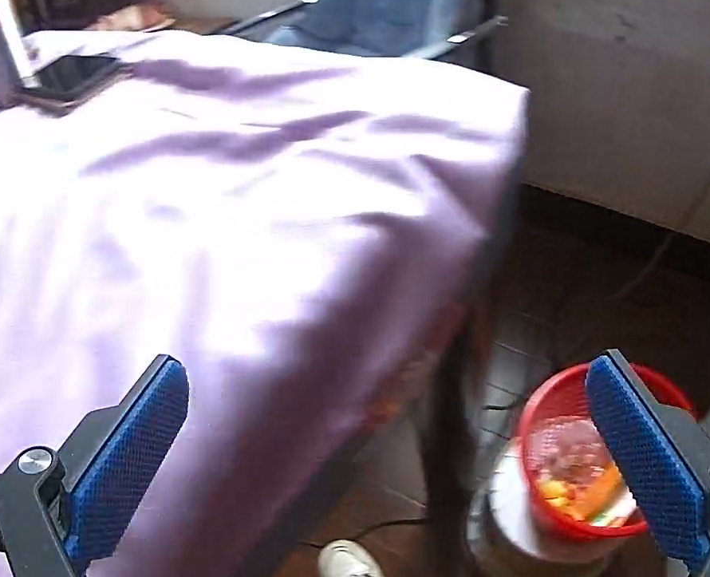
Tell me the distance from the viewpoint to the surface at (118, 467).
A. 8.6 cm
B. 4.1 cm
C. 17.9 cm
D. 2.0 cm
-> A. 8.6 cm
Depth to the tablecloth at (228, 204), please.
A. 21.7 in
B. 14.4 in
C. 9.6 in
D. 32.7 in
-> C. 9.6 in
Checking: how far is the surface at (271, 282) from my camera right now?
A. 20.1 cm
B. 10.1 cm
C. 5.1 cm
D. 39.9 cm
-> A. 20.1 cm
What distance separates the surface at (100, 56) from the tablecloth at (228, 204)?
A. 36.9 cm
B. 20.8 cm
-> A. 36.9 cm
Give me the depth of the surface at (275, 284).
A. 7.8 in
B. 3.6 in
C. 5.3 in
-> A. 7.8 in
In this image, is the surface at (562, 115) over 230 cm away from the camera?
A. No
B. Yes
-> A. No
